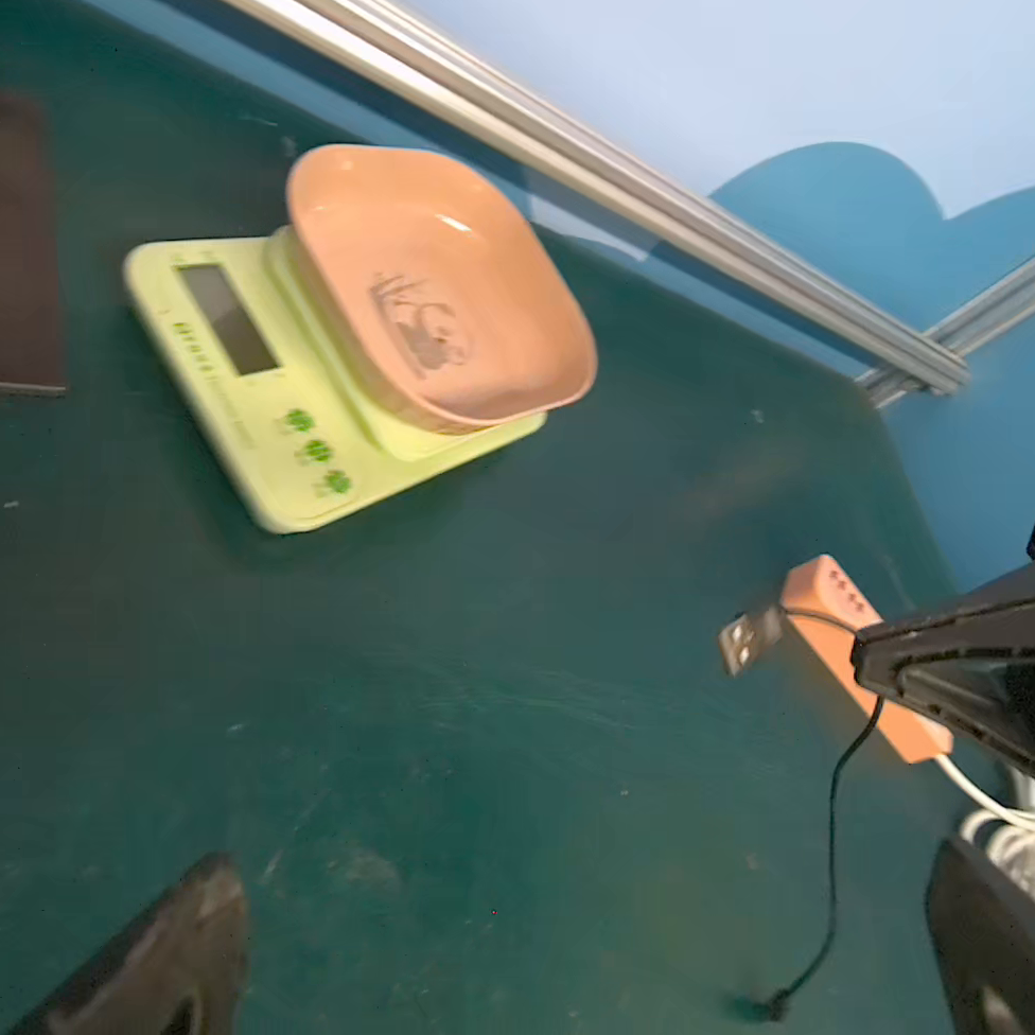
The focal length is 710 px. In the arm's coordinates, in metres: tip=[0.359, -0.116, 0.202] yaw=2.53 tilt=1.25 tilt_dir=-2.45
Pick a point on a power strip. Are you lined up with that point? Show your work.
Power strip: pixel (827, 594)
Spot straight below the gripper: (184, 971)
Error right in the picture ≈ 0.339 m
Error up in the picture ≈ 0.216 m
Picture right, in the arm's axes = (cos(yaw), sin(yaw)) = (cos(2.53), sin(2.53)) = (-0.819, 0.574)
Picture up, in the arm's axes = (-sin(yaw), cos(yaw)) = (-0.574, -0.819)
Move = error right · picture right + error up · picture up = 0.339 · (-0.819, 0.574) + 0.216 · (-0.574, -0.819) = (-0.402, 0.018) m
New position = tip + move = (0.359, -0.116) + (-0.402, 0.018) = (-0.043, -0.098) m
Distance to move = √((-0.402)² + 0.018²) = 0.402 m
Lined up (within 0.02 m)? 0.402 ≥ 0.02, so no
